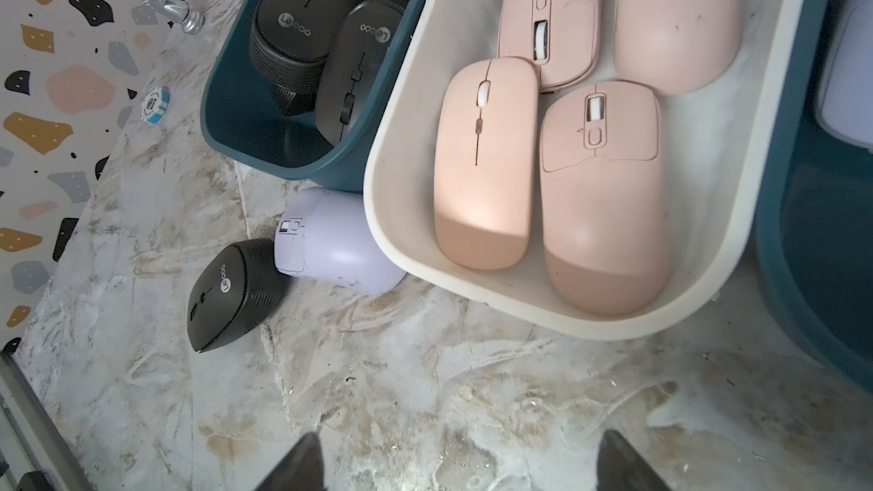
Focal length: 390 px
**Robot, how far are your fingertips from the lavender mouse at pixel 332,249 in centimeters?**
approx. 16.6 centimetres

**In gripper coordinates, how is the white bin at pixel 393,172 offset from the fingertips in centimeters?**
left: 3.7 centimetres, up: 2.1 centimetres, forward: 13.5 centimetres

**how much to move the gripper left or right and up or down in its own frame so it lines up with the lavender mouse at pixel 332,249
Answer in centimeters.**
left: 7.9 centimetres, down: 2.7 centimetres

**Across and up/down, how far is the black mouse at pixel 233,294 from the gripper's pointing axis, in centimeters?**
left: 15.8 centimetres, down: 7.0 centimetres

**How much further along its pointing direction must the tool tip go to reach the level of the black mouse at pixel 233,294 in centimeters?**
approx. 16.0 centimetres

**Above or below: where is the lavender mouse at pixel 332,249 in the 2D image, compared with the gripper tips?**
above

